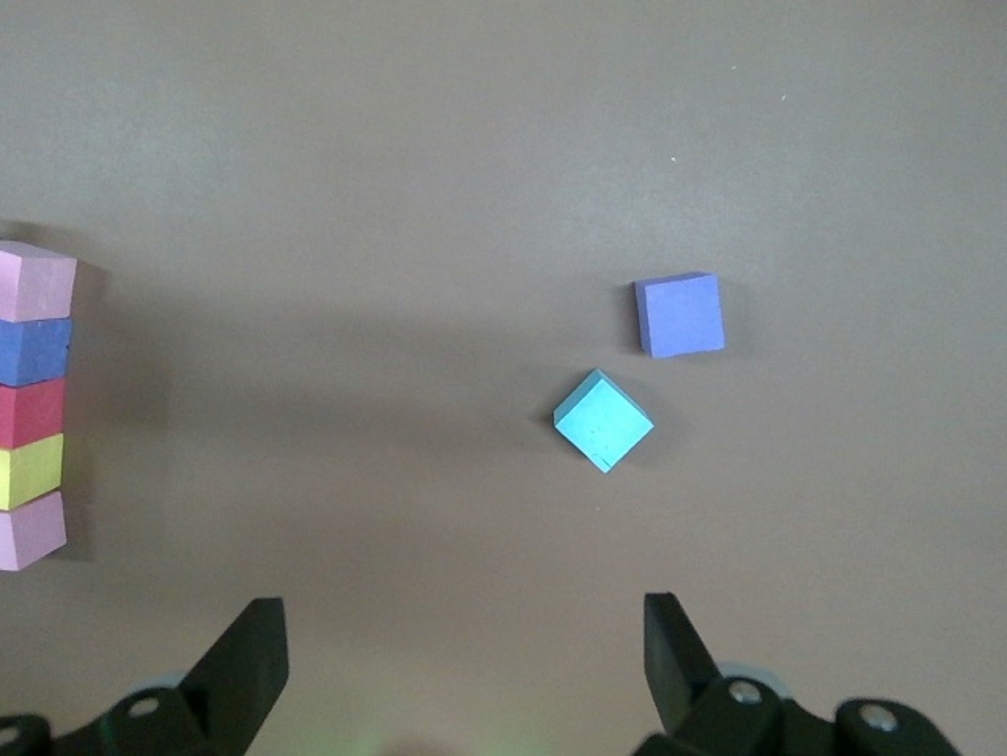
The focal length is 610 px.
The arm nudges the light pink block at pixel column 33, row 528 directly toward the light blue block at pixel column 600, row 418. In which image direction does the light pink block at pixel column 33, row 528 move, right or left?
right
Is the light blue block at pixel column 600, row 418's center x pixel coordinate less than the light pink block at pixel column 33, row 528's?
no
